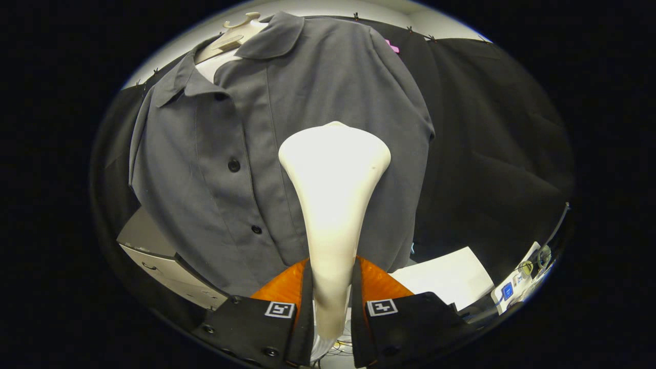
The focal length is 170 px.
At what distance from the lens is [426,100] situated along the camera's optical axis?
0.747 meters

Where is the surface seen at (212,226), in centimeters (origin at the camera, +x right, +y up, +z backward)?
(-18.8, -6.3, -20.9)

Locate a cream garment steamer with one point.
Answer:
(333, 175)

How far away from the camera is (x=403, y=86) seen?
148 mm

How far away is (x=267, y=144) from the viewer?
176mm

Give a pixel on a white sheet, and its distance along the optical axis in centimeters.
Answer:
[451, 277], 52.4 centimeters

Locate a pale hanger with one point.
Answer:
[230, 33]

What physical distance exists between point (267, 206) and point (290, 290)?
144 mm

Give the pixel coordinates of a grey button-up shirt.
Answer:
[215, 154]

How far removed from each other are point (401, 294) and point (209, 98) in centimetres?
27.3

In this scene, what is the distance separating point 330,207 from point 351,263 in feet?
0.179

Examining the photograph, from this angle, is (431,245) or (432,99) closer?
(432,99)

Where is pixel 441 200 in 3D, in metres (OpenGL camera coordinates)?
(0.718, -0.066, -0.935)

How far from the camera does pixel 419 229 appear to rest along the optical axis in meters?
1.079

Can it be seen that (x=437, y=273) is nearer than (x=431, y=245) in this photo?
Yes

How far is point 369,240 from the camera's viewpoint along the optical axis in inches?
9.95

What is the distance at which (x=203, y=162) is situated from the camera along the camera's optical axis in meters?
0.169

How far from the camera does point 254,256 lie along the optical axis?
0.239 meters

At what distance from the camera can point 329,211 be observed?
12.6 cm

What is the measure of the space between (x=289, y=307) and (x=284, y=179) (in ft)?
0.533
